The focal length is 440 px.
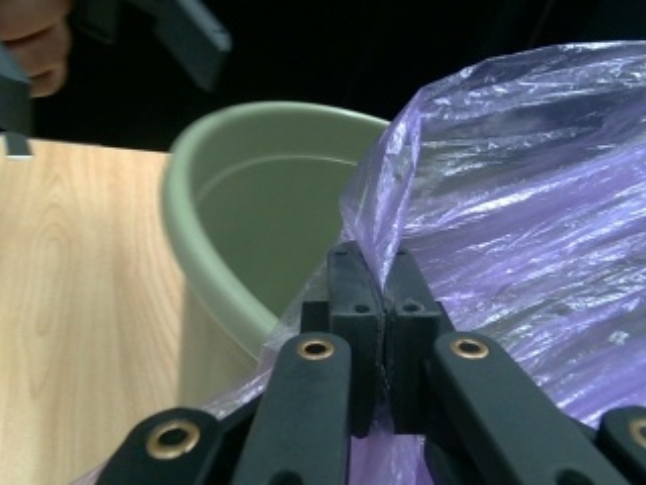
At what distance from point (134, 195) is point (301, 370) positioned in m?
0.449

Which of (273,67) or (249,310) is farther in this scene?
(273,67)

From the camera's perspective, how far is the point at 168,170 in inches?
6.32

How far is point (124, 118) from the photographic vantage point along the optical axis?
4.156 ft

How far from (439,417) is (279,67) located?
135.5cm

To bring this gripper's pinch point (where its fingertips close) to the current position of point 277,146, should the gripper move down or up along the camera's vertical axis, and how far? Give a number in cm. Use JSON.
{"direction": "up", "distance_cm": 6.2}

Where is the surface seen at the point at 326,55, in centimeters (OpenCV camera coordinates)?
(1.0, -56.2, 131.7)

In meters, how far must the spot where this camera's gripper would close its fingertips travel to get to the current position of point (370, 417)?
0.042

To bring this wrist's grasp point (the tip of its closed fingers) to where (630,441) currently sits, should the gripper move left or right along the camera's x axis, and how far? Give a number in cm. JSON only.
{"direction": "right", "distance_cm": 2.6}

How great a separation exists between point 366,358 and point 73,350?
298 mm

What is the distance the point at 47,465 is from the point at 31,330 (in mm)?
101

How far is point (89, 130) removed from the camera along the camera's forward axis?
126.2 centimetres

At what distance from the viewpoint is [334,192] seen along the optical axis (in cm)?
29.0

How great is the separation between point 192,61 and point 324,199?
122 millimetres

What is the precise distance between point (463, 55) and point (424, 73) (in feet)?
0.456

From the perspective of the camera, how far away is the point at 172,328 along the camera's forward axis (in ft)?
1.138

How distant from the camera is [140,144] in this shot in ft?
4.356

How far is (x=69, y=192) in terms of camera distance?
16.94 inches

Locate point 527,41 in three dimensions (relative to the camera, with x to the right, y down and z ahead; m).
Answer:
(0.632, -0.620, 1.338)

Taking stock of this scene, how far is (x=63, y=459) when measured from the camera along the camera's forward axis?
0.252m

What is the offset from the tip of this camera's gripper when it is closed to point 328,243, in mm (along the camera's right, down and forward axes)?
(-7, -6, 191)

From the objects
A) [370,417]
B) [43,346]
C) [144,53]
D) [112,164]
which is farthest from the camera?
[144,53]

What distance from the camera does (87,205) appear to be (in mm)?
425

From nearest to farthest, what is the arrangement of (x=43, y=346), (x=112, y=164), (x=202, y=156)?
(x=202, y=156), (x=43, y=346), (x=112, y=164)

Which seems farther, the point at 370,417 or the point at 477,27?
the point at 477,27

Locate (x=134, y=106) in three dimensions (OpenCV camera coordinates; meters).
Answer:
(-0.538, -0.389, 1.254)

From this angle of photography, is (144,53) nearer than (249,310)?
No
